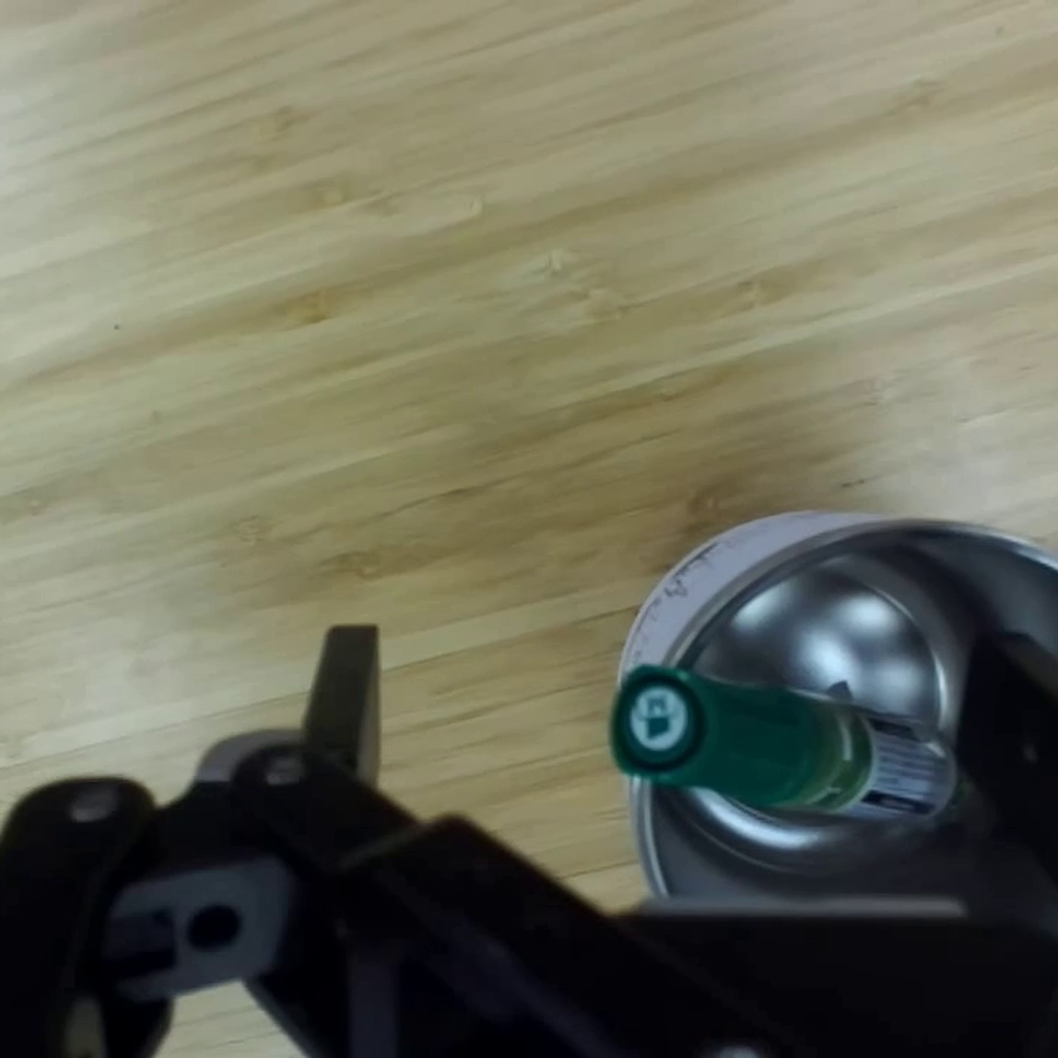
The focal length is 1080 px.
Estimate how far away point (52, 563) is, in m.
0.270
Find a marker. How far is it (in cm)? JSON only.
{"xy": [763, 744], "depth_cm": 14.9}
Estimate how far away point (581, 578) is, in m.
0.255
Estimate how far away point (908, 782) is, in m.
0.189
